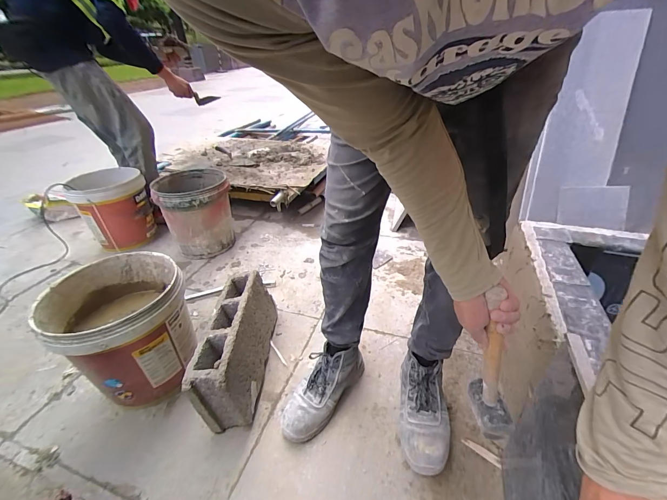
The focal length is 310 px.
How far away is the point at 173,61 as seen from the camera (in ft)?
5.447

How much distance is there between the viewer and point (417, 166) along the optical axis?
39.6 cm

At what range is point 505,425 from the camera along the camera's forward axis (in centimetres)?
56.4

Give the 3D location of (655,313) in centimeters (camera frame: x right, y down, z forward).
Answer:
(25.4, 5.0, 24.5)

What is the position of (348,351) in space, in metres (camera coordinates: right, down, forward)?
(0.037, 0.257, 0.784)

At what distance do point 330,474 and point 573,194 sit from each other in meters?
1.086

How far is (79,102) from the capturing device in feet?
4.365

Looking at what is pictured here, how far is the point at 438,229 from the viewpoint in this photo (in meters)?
0.438

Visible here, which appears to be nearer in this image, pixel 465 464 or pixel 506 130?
pixel 506 130

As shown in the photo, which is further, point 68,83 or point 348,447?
point 68,83

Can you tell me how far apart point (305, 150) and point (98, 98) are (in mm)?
1043

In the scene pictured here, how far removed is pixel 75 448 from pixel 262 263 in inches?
32.29

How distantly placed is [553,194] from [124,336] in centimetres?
128.7

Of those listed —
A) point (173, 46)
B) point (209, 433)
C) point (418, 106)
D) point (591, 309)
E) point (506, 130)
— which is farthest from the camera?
point (173, 46)

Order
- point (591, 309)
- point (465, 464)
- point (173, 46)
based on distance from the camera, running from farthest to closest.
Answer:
point (173, 46) → point (465, 464) → point (591, 309)

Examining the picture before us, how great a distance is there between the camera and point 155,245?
1.498 metres

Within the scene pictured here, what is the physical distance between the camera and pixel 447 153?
0.401 m

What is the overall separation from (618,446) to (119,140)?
1.807 metres

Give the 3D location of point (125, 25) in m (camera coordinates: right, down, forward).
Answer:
(-0.821, -0.889, 1.228)

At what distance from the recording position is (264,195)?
1823mm

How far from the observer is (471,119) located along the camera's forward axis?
18.36 inches

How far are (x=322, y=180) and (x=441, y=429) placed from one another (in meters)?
1.556

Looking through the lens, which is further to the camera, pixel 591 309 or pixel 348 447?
pixel 348 447
